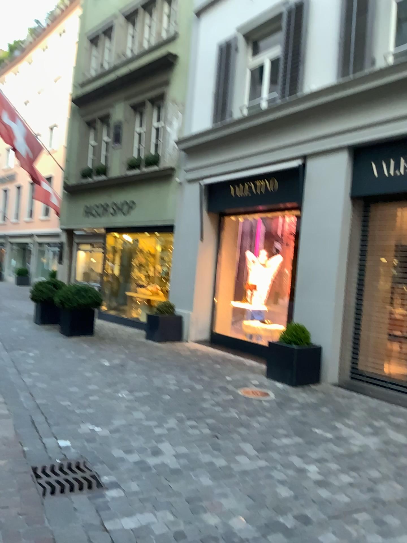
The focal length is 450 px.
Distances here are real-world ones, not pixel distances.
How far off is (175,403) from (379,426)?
1906 millimetres

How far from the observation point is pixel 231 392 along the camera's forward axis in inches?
194

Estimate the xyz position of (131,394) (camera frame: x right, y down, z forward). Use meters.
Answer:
(-0.73, 1.33, 4.64)

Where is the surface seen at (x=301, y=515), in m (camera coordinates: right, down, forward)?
(0.55, 1.40, 2.54)

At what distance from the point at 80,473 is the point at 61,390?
1.91 metres

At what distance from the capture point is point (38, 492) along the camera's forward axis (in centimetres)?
262

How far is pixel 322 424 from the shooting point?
411 cm

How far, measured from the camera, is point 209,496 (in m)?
2.69

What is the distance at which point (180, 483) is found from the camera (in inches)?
111

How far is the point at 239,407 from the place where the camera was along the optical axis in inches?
175

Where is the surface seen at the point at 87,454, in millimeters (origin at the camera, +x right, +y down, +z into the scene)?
(-819, 1331, 3193)

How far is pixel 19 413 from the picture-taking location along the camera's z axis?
394 centimetres

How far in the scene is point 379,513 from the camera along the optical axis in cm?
263

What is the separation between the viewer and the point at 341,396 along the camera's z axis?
4953mm
